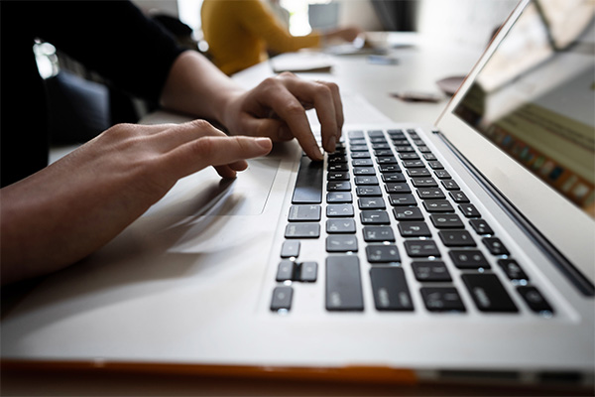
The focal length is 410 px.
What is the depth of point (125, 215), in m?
0.203
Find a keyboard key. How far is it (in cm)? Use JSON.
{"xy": [343, 284], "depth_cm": 17.1}
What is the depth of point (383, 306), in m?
0.162
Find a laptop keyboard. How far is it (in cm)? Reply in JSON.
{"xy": [402, 248], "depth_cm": 19.0}
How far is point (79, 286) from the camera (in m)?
0.179
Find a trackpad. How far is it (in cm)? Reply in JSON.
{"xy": [220, 193], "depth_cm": 25.0}
